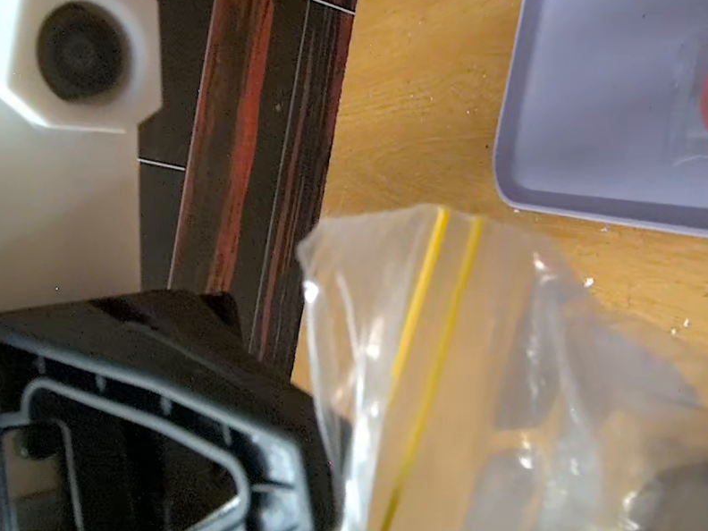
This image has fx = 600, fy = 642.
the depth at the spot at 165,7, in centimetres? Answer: The camera is 70.6 cm from the spot at 165,7.
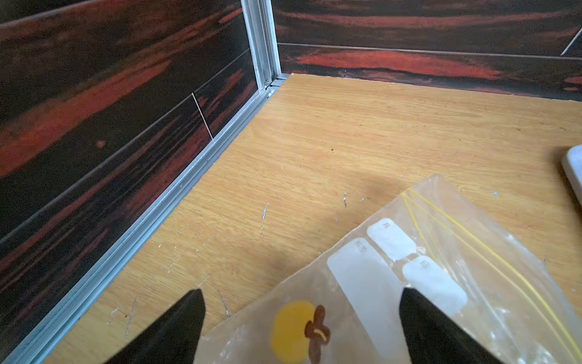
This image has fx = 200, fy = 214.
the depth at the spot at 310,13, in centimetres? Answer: The camera is 34.4 cm from the spot at 310,13.
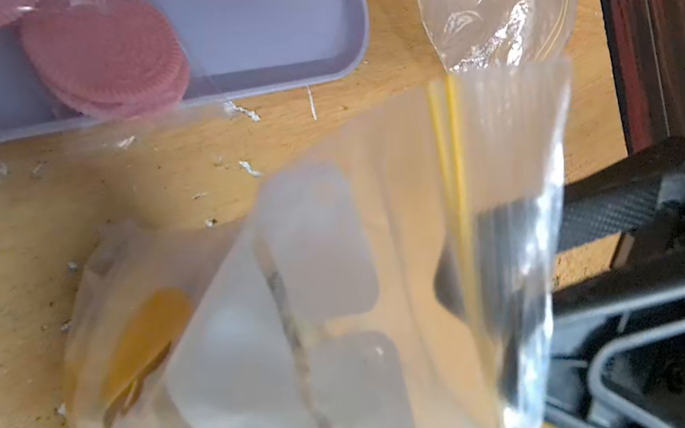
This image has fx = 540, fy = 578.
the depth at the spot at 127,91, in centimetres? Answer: The camera is 21.1 cm from the spot at 127,91.
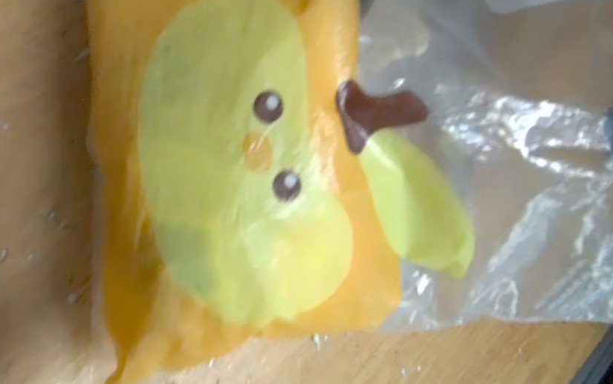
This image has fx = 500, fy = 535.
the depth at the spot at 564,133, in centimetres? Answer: The camera is 16.3 cm from the spot at 564,133.
